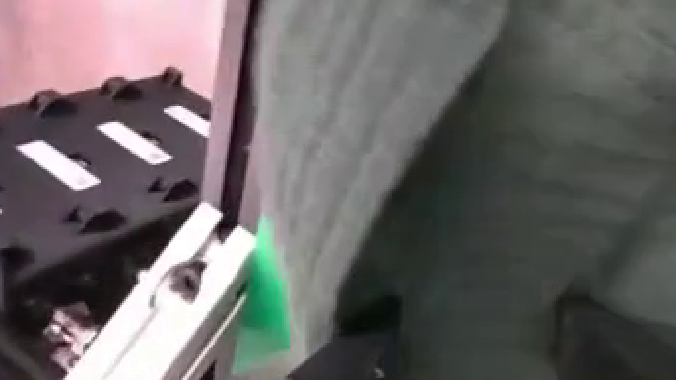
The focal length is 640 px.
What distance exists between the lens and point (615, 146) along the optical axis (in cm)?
9.2

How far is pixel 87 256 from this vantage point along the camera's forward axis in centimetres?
28.6

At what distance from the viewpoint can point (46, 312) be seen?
10.70 inches

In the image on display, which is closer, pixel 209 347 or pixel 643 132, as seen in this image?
pixel 643 132

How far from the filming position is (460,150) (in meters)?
0.097

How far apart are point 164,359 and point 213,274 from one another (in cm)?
2.4

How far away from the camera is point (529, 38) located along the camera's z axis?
0.093m

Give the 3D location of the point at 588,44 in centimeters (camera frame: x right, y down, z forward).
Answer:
(3.7, -2.2, 9.1)

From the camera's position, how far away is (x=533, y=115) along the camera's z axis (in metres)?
0.095

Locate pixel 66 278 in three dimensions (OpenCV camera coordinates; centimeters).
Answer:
(-11.2, 3.7, 27.9)

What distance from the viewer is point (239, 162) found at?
0.552 ft

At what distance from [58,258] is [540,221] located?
23.3 cm

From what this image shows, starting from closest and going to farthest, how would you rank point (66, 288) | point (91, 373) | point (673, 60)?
point (673, 60) < point (91, 373) < point (66, 288)

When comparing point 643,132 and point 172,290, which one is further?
point 172,290

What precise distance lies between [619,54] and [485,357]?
0.053 metres

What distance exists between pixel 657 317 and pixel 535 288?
0.066 ft

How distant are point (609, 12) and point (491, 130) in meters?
0.024

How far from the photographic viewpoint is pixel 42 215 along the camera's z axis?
0.298 meters

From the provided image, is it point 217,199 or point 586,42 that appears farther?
point 217,199

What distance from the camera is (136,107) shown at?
1.347ft

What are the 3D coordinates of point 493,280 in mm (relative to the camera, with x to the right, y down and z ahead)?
(26, 15, 102)

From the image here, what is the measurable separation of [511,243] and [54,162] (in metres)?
0.292

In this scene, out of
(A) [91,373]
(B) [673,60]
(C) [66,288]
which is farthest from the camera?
(C) [66,288]
